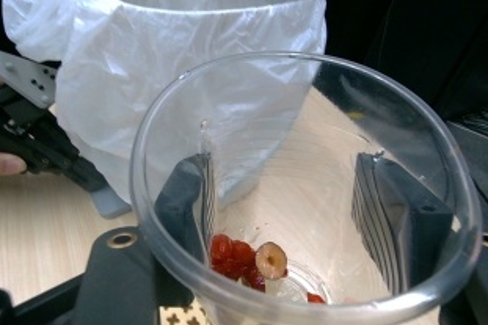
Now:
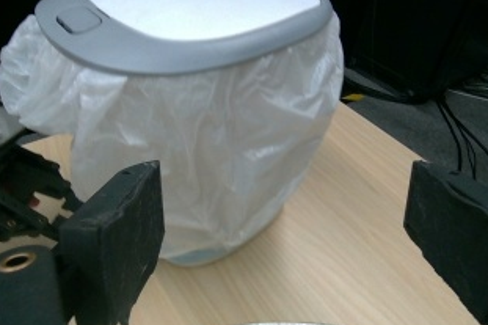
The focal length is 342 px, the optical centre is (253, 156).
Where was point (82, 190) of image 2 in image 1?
[64, 115]
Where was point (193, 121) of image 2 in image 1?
[173, 60]
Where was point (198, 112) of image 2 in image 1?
[178, 51]
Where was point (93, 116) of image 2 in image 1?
[82, 38]
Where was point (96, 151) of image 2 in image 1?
[81, 75]
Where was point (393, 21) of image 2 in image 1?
[401, 45]
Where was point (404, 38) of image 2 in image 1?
[410, 64]
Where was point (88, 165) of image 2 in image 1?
[72, 89]
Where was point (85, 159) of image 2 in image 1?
[70, 82]
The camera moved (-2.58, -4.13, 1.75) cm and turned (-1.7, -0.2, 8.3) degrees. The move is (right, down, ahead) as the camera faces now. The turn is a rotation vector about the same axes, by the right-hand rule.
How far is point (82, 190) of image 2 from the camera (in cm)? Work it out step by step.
In image 1: (64, 115)
Lens distortion: small
Without the rotation = (64, 115) rotated by (1.7, 0.2, -8.3) degrees = (60, 133)
Disparity in y = 133 - 190 = -57 px
Pixels from centre = 133 - 156 = -23 px
Depth = (focal length * move down - pixels from centre * move ahead) / disparity = (342 * (-4.13) - (-23) * 1.75) / (-57) = (-1412.46 - (-40.25)) / (-57) = -1372.21 / (-57) = 24.1 cm
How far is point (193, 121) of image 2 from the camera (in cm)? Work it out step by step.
In image 1: (173, 60)
Lens distortion: small
Without the rotation = (173, 60) rotated by (1.7, 0.2, -8.3) degrees = (160, 62)
Disparity in y = 62 - 121 = -59 px
Pixels from centre = 62 - 156 = -94 px
Depth = (focal length * move down - pixels from centre * move ahead) / disparity = (342 * (-4.13) - (-94) * 1.75) / (-59) = (-1412.46 - (-164.5)) / (-59) = -1247.96 / (-59) = 21.2 cm
